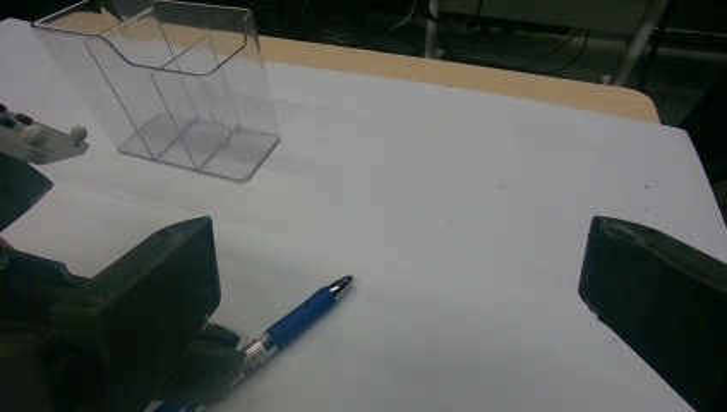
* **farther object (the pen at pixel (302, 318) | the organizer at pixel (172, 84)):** The organizer
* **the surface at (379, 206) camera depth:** 0.254 m
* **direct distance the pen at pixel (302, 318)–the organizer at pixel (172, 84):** 0.159 m
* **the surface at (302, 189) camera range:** 0.267 m
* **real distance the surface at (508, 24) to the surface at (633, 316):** 1.914 m
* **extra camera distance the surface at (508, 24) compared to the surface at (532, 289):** 1.473 m
